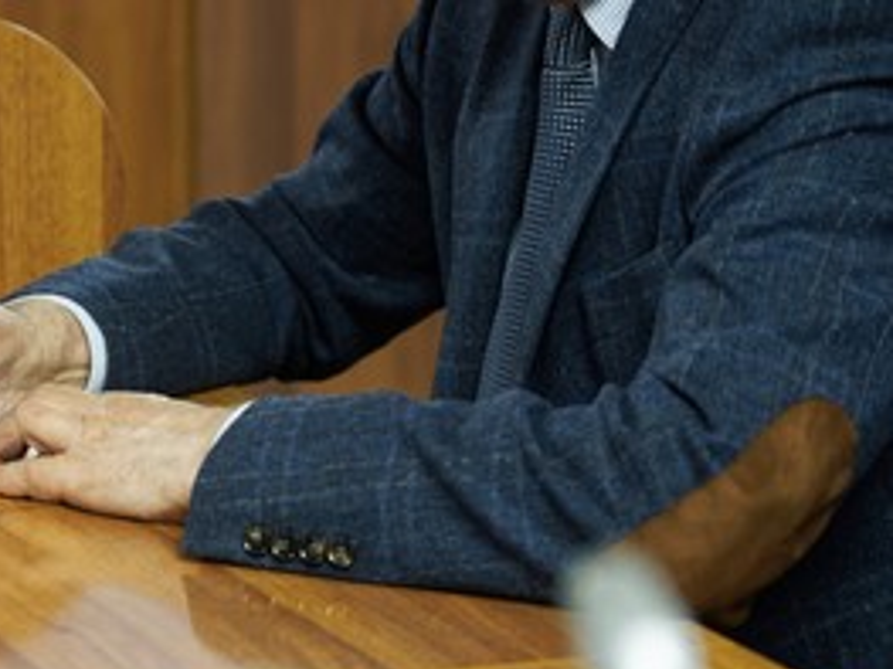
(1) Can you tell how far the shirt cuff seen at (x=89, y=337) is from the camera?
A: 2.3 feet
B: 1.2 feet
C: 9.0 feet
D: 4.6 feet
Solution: C: 9.0 feet
